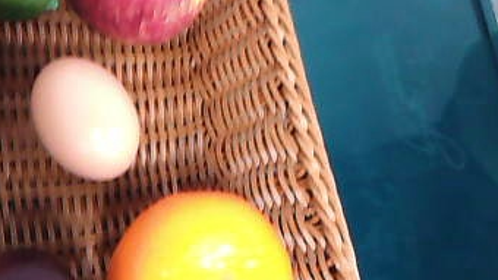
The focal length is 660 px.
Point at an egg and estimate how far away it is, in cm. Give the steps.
Position in the image: (85, 115)
Edge pixels: (45, 66), (124, 170)
Apparent span = sqrt((124 - 45)**2 + (170 - 66)**2) = 131 px
Real span ~ 5.7 cm
Distance from the camera = focal length * real span / apparent span = 660 * 5.7 / 131 = 28.7 cm
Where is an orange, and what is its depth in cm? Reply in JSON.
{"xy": [195, 245], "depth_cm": 26.4}
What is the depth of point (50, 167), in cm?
31.4
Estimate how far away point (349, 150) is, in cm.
38.5
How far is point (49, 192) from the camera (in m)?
0.31
